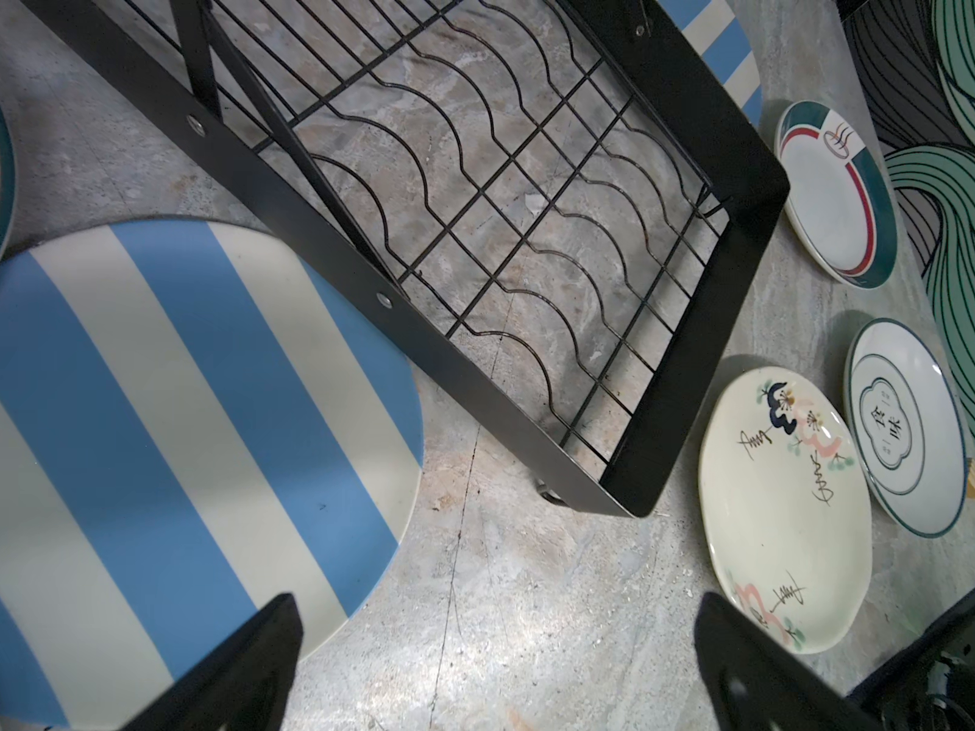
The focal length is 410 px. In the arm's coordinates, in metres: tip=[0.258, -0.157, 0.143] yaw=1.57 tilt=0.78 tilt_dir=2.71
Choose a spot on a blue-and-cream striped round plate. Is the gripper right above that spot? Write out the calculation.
Blue-and-cream striped round plate: at (141, 412)
Going straight down, the gripper lands at: (399, 540)
Offset right in the image ~ -0.114 m
Offset up in the image ~ 0.056 m
Image right, in the arm's axes = (cos(yaw), sin(yaw)) = (cos(1.57), sin(1.57)) = (0.001, 1.000)
Image up, in the arm's axes = (-sin(yaw), cos(yaw)) = (-1.000, 0.001)
Move = offset right * image right + offset up * image up = -0.114 * (0.001, 1.000) + 0.056 * (-1.000, 0.001) = (-0.056, -0.114) m
Target = tip + move = (0.258, -0.157) + (-0.056, -0.114) = (0.202, -0.271) m
Distance to move = sqrt((-0.056)**2 + (-0.114)**2) = 0.127 m
Lined up (within 0.02 m)? 0.127 >= 0.02, so no
